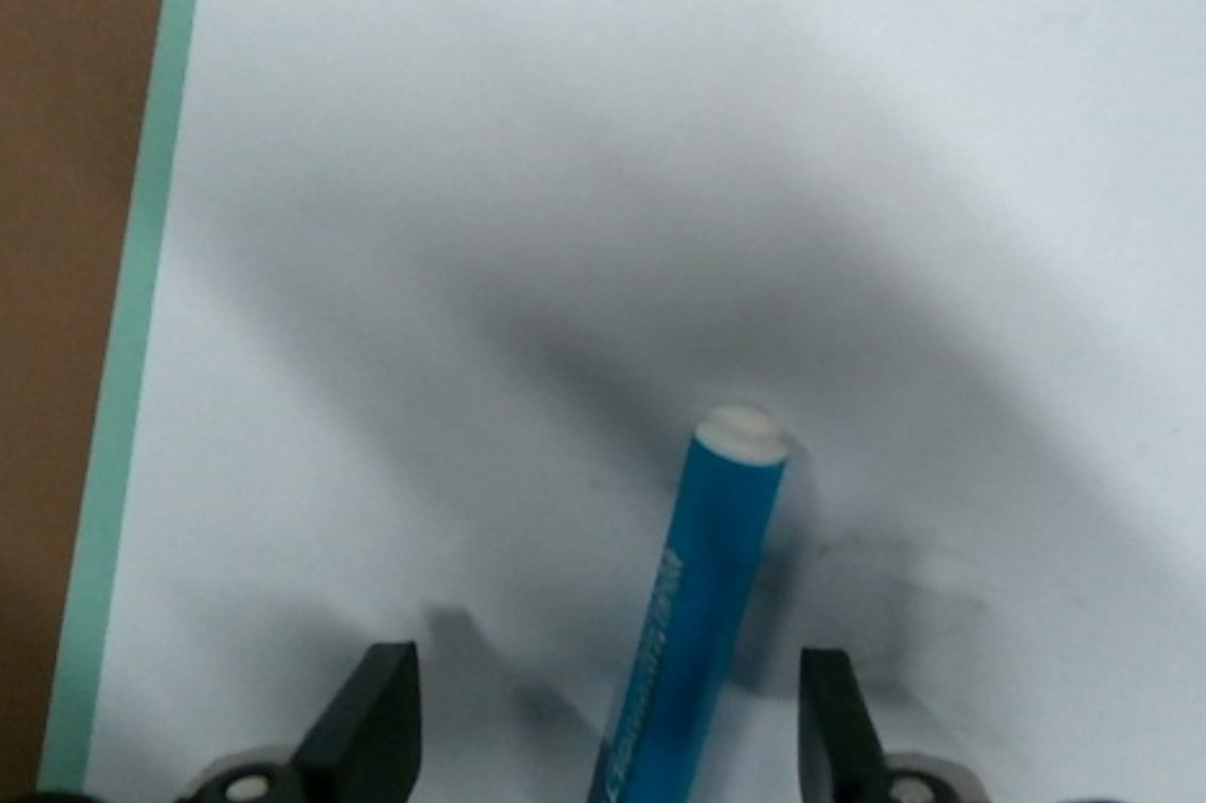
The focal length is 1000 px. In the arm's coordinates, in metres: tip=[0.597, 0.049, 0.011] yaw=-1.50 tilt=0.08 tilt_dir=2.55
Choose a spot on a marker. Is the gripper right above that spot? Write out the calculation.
Marker: pixel (670, 681)
Where the gripper would land: (618, 687)
Offset right in the image ≈ 0.009 m
Offset up in the image ≈ 0.003 m
Image right, in the arm's axes = (cos(yaw), sin(yaw)) = (cos(-1.50), sin(-1.50)) = (0.071, -0.997)
Image up, in the arm's axes = (-sin(yaw), cos(yaw)) = (0.997, 0.071)
Move = offset right × image right + offset up × image up = 0.009 × (0.071, -0.997) + 0.003 × (0.997, 0.071) = (0.004, -0.009) m
Goal = tip + move = (0.597, 0.049) + (0.004, -0.009) = (0.601, 0.040) m
Distance to move = √(0.004² + (-0.009)²) = 0.010 m
Lined up (within 0.02 m)? 0.010 < 0.02, so yes
